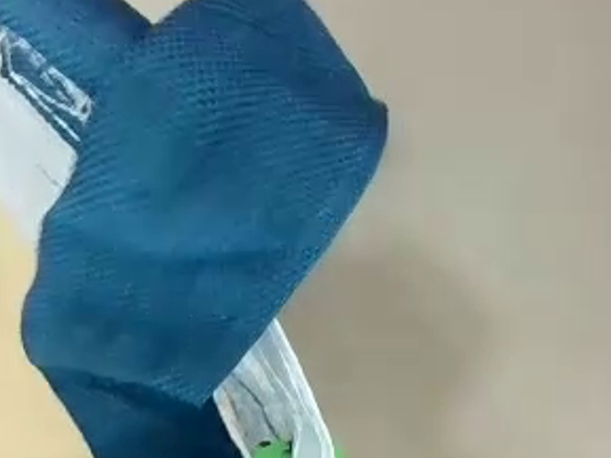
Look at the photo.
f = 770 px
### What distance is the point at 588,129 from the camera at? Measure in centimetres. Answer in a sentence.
In this image, the depth of the point at 588,129 is roughly 34.7 cm.

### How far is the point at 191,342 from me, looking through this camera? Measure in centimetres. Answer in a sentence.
Measured from the camera, the point at 191,342 is 13.0 cm away.

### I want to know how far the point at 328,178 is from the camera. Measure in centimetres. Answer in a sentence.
The z-distance from the camera to the point at 328,178 is 12.5 cm.

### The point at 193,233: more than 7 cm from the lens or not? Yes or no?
Yes

